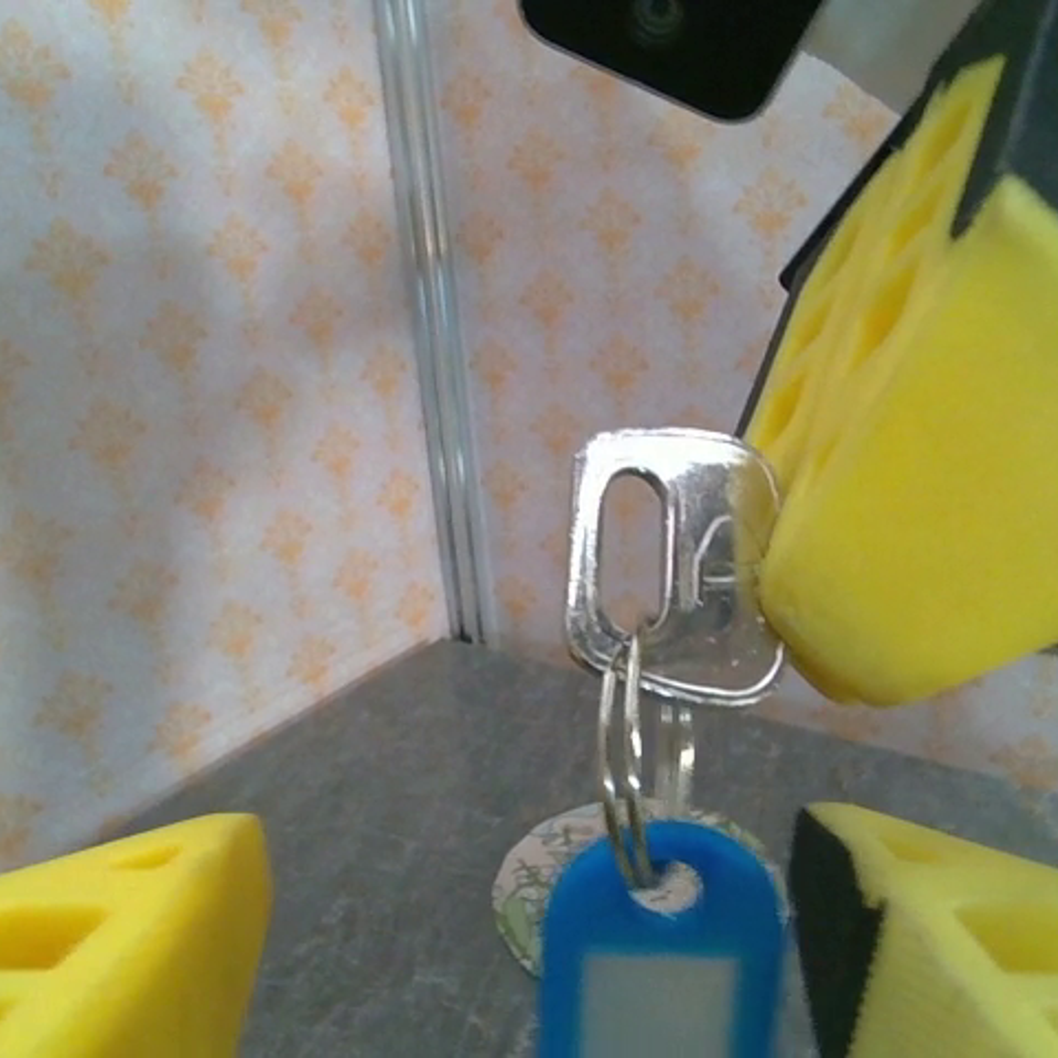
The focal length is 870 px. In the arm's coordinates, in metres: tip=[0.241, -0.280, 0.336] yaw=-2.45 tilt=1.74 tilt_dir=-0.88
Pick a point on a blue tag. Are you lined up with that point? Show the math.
Blue tag: pixel (642, 981)
Going straight down, the gripper lands: below the picture
Gap right in the picture: about 0.010 m
Gap up in the picture: about -0.020 m, after correcting for the viewing angle (in raw pixels, the point is above the landing spot)
Picture right, in the arm's axes = (cos(yaw), sin(yaw)) = (cos(-2.45), sin(-2.45)) = (-0.770, -0.638)
Picture up, in the arm's axes = (-sin(yaw), cos(yaw)) = (0.638, -0.770)
Move = gap right * picture right + gap up * picture up = 0.010 * (-0.770, -0.638) + (-0.020) * (0.638, -0.770) = (-0.020, 0.009) m
Target = tip + move = (0.241, -0.280) + (-0.020, 0.009) = (0.221, -0.271) m
Distance to move = sqrt((-0.020)^2 + 0.009^2) = 0.022 m
Lined up (within 0.02 m)? 0.022 >= 0.02, so no
